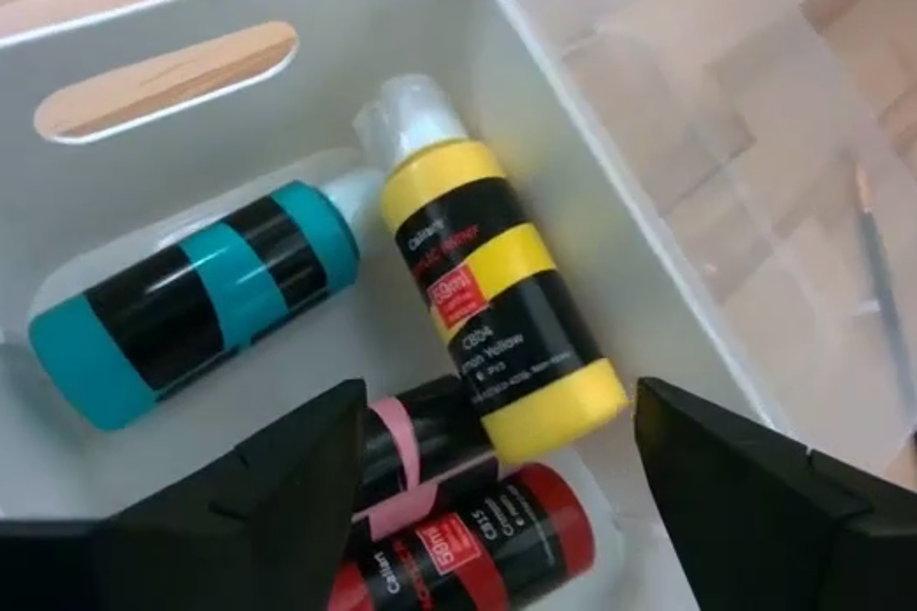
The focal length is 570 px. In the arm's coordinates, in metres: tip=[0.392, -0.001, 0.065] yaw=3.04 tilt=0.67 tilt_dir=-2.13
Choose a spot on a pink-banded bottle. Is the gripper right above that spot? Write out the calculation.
Pink-banded bottle: at (411, 431)
Spot straight below the gripper: (437, 411)
Offset right in the image: about -0.007 m
Offset up in the image: about -0.005 m
Image right, in the arm's axes = (cos(yaw), sin(yaw)) = (cos(3.04), sin(3.04)) = (-0.995, 0.101)
Image up, in the arm's axes = (-sin(yaw), cos(yaw)) = (-0.101, -0.995)
Move = offset right * image right + offset up * image up = -0.007 * (-0.995, 0.101) + (-0.005) * (-0.101, -0.995) = (0.007, 0.004) m
Goal = tip + move = (0.392, -0.001) + (0.007, 0.004) = (0.399, 0.003) m
Length of the move = sqrt(0.007^2 + 0.004^2) = 0.008 m
Lined up (within 0.02 m)? 0.008 < 0.02, so yes
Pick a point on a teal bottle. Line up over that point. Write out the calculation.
Teal bottle: at (195, 304)
Spot straight below the gripper: (437, 411)
Offset right in the image: about -0.061 m
Offset up in the image: about 0.023 m
Image right, in the arm's axes = (cos(yaw), sin(yaw)) = (cos(3.04), sin(3.04)) = (-0.995, 0.101)
Image up, in the arm's axes = (-sin(yaw), cos(yaw)) = (-0.101, -0.995)
Move = offset right * image right + offset up * image up = -0.061 * (-0.995, 0.101) + 0.023 * (-0.101, -0.995) = (0.058, -0.029) m
Goal = tip + move = (0.392, -0.001) + (0.058, -0.029) = (0.450, -0.030) m
Length of the move = sqrt(0.058^2 + (-0.029)^2) = 0.065 m
Lined up to begin with (within 0.02 m)? 0.065 >= 0.02, so no
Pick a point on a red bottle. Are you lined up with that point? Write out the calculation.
Red bottle: at (483, 541)
Spot straight below the gripper: (437, 411)
Offset right in the image: about 0.013 m
Offset up in the image: about -0.033 m
Image right, in the arm's axes = (cos(yaw), sin(yaw)) = (cos(3.04), sin(3.04)) = (-0.995, 0.101)
Image up, in the arm's axes = (-sin(yaw), cos(yaw)) = (-0.101, -0.995)
Move = offset right * image right + offset up * image up = 0.013 * (-0.995, 0.101) + (-0.033) * (-0.101, -0.995) = (-0.010, 0.034) m
Goal = tip + move = (0.392, -0.001) + (-0.010, 0.034) = (0.382, 0.033) m
Length of the move = sqrt((-0.010)^2 + 0.034^2) = 0.035 m
Lined up (within 0.02 m)? 0.035 >= 0.02, so no
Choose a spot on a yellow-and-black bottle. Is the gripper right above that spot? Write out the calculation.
Yellow-and-black bottle: at (490, 295)
Spot straight below the gripper: (437, 411)
Offset right in the image: about 0.004 m
Offset up in the image: about 0.026 m
Image right, in the arm's axes = (cos(yaw), sin(yaw)) = (cos(3.04), sin(3.04)) = (-0.995, 0.101)
Image up, in the arm's axes = (-sin(yaw), cos(yaw)) = (-0.101, -0.995)
Move = offset right * image right + offset up * image up = 0.004 * (-0.995, 0.101) + 0.026 * (-0.101, -0.995) = (-0.007, -0.025) m
Goal = tip + move = (0.392, -0.001) + (-0.007, -0.025) = (0.385, -0.026) m
Length of the move = sqrt((-0.007)^2 + (-0.025)^2) = 0.026 m
Lined up (within 0.02 m)? 0.026 >= 0.02, so no
